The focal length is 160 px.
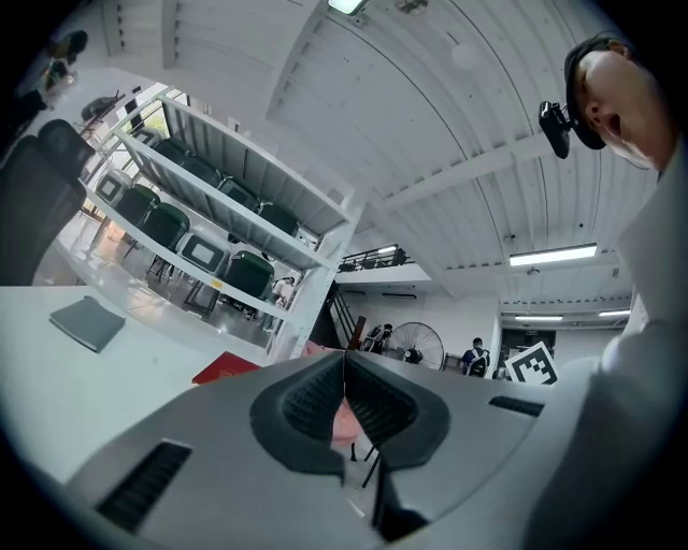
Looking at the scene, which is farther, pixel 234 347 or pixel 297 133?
pixel 297 133

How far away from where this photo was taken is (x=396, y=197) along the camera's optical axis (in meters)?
2.14

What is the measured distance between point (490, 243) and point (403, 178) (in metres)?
1.80

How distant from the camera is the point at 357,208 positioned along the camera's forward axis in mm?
2011

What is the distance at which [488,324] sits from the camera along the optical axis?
119.62 inches

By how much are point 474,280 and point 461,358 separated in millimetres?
1857

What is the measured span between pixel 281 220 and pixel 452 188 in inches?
80.08

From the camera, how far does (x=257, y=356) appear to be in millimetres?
1133

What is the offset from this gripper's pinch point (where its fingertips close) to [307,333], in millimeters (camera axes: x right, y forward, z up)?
(-246, 919, -355)

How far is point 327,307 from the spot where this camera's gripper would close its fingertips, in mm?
5966

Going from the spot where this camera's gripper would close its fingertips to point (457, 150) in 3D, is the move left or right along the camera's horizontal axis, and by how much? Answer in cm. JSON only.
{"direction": "right", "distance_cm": 119.2}

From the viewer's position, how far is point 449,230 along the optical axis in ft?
7.62

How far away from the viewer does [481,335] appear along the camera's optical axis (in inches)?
119.71

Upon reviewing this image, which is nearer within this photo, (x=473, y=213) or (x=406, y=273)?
(x=473, y=213)

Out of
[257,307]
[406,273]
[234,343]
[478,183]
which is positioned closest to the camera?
[257,307]

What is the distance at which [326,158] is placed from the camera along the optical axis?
1.86 meters

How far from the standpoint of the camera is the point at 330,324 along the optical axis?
5430mm

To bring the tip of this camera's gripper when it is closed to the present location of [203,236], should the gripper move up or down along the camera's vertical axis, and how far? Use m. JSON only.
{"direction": "up", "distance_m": 0.276}

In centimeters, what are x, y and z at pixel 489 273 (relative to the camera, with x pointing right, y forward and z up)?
(300.6, 270.9, -2.6)

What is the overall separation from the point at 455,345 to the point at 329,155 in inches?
184.28

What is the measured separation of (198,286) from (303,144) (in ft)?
10.34

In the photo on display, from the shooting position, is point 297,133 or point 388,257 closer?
point 297,133

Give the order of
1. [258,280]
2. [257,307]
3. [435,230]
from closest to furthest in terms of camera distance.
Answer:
[257,307] → [258,280] → [435,230]

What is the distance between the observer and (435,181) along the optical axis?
5.331 feet

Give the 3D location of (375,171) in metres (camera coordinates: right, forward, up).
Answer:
(0.424, 1.957, 1.352)

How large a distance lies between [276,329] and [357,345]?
338.0 centimetres

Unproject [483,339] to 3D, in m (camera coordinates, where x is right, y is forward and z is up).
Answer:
(3.249, 2.961, -1.590)
